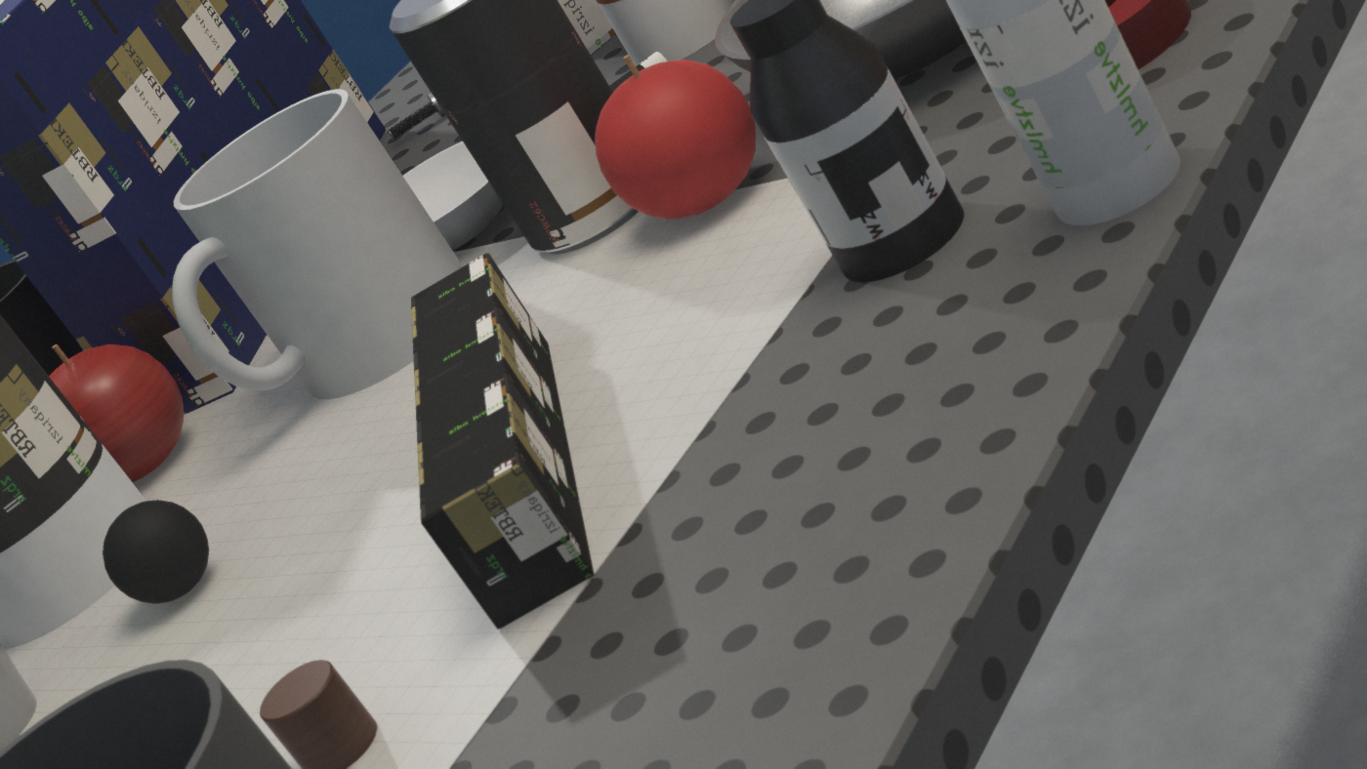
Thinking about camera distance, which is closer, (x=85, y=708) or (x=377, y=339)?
(x=85, y=708)

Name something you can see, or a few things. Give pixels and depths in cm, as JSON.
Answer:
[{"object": "ball", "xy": [155, 551], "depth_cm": 79.6}, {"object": "cylinder", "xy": [318, 717], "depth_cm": 63.6}]

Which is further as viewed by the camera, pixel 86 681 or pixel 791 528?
pixel 86 681

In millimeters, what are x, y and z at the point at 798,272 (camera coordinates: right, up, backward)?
(42, 41, -771)

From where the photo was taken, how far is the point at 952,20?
2.738 ft

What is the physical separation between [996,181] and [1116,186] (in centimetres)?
8.0

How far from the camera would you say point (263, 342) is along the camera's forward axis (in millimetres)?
1028

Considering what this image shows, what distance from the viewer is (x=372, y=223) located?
883mm

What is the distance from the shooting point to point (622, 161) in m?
0.840

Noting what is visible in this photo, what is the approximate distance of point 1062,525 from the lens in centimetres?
58.2

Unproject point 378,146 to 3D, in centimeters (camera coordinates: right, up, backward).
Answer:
(-13.0, 10.1, -89.9)

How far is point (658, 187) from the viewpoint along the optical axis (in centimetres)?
83.9

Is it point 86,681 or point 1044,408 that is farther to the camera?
point 86,681

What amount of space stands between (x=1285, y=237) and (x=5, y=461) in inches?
53.20

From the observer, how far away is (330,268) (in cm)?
87.8

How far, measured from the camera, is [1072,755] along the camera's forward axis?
1.482 metres

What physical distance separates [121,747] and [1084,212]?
0.342 metres

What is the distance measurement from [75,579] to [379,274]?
6.89 inches
